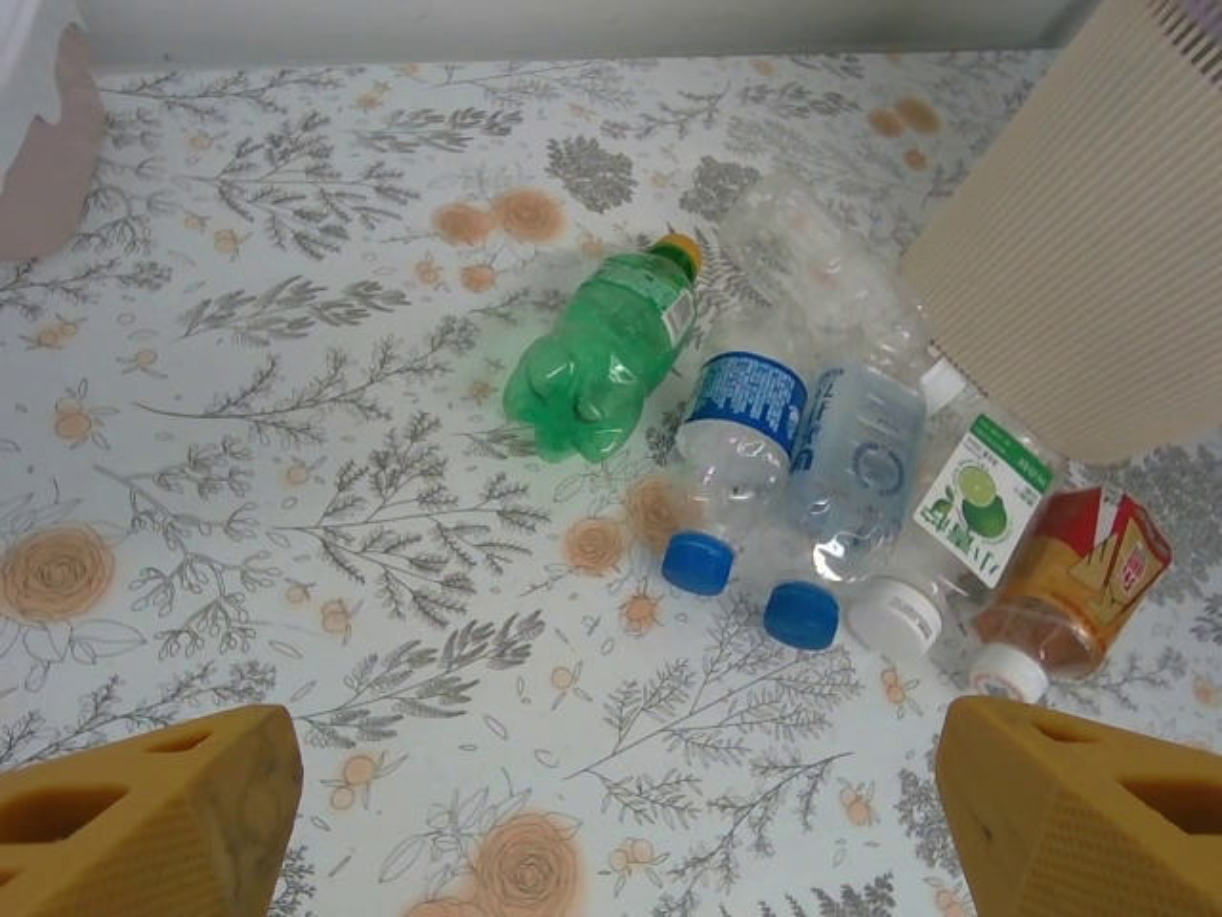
the lime-label bottle @ [965, 516] aperture needed (cm): 5.4
Distance (the lime-label bottle @ [965, 516], the green bottle @ [608, 354]) (cm): 20.2
gripper opening for the green bottle @ [608, 354] (cm): 5.7
the lime-label bottle @ [965, 516] depth (cm): 37.8
camera depth of the amber bottle @ [1079, 583] (cm): 36.0
